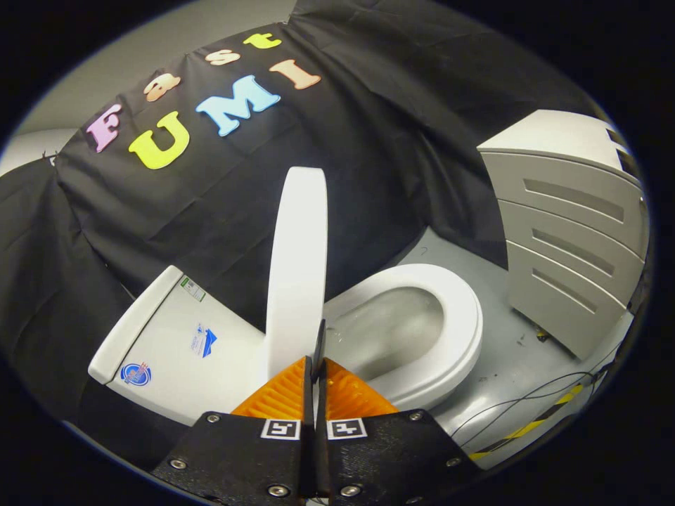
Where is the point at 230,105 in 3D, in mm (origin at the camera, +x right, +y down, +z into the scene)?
(-480, -808, 743)

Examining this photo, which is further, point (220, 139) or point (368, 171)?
point (368, 171)

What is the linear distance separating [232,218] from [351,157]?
0.652 m

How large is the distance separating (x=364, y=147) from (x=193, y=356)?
3.768 ft

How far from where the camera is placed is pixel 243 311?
1.076 m

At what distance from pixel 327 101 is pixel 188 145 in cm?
70.4

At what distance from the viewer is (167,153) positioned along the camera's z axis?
0.718 m

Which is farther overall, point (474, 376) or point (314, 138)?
point (314, 138)

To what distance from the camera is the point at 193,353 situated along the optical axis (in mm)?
329

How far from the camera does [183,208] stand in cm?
82.1

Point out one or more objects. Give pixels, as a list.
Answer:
- grey louvred cabinet (572, 232)

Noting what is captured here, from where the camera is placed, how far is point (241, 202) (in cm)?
91.9

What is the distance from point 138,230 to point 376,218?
46.63 inches

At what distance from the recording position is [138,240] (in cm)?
73.9

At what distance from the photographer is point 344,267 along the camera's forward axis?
118.5cm

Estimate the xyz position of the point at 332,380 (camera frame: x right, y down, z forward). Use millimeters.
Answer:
(-1, 81, 106)

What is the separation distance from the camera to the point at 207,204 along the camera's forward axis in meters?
0.863

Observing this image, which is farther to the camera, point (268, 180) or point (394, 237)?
point (394, 237)
